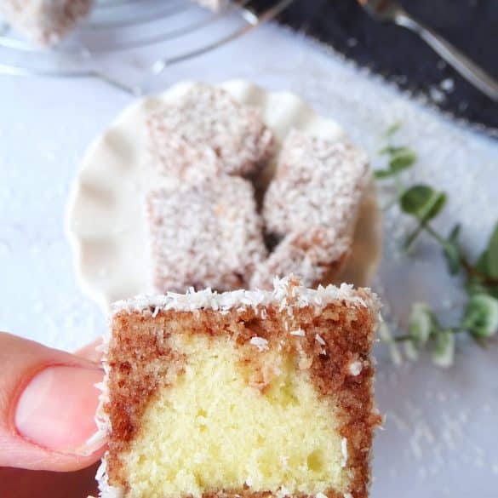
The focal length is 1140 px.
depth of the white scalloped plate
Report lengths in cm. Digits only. 58.4
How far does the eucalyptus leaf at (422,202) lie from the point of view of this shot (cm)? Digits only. 62.1
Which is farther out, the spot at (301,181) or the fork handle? fork handle
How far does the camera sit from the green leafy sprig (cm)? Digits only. 60.6
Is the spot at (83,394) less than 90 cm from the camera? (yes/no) yes
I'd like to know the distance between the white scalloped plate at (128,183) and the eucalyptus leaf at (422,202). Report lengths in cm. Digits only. 16.1
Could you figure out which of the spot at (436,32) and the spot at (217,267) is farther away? spot at (436,32)
